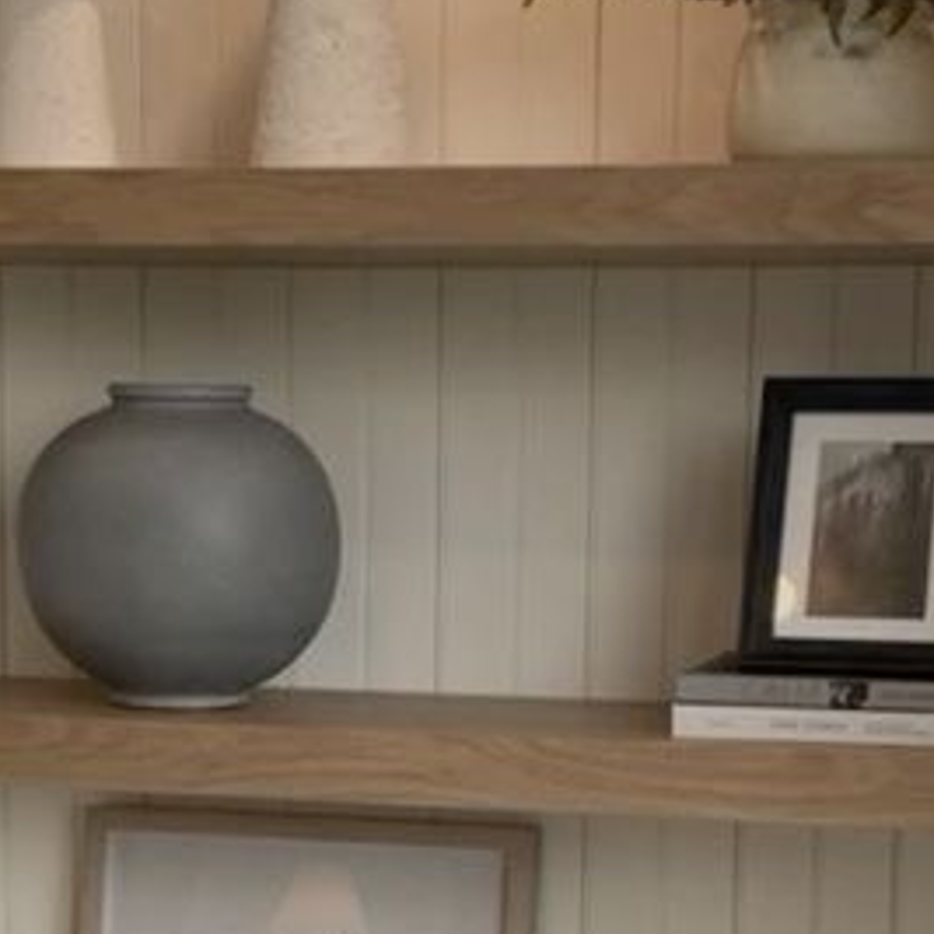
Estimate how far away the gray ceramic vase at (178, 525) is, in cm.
243.6
